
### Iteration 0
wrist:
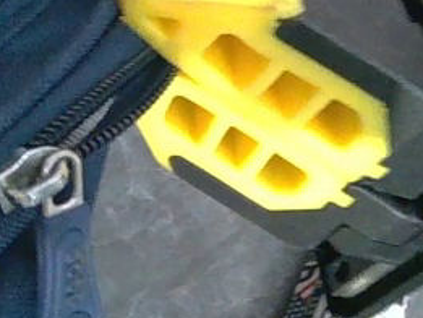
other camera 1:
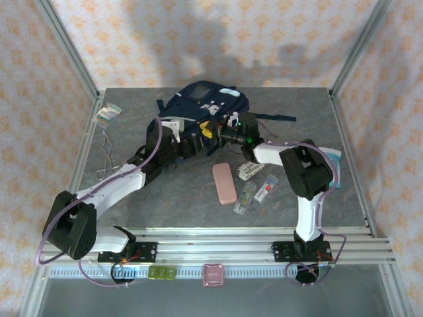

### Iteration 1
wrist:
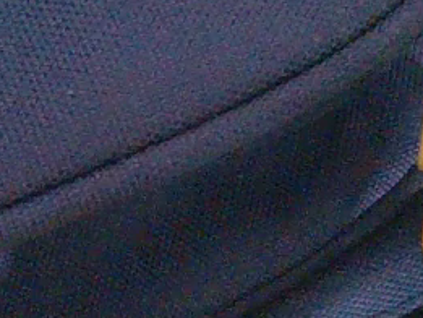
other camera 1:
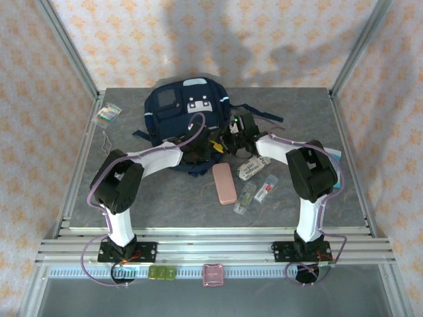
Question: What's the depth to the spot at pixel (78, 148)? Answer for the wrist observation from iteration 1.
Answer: Roughly 3.2 inches

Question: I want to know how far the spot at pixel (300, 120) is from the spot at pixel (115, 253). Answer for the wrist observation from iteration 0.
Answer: Roughly 7.4 inches

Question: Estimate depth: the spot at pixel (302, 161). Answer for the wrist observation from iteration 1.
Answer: Roughly 4.0 inches

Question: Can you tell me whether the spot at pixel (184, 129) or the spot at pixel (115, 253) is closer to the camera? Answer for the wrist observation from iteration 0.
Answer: The spot at pixel (184, 129)

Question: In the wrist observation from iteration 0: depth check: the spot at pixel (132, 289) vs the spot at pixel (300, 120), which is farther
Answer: The spot at pixel (132, 289)

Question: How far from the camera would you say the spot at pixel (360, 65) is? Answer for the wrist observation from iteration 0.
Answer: Roughly 4.6 inches

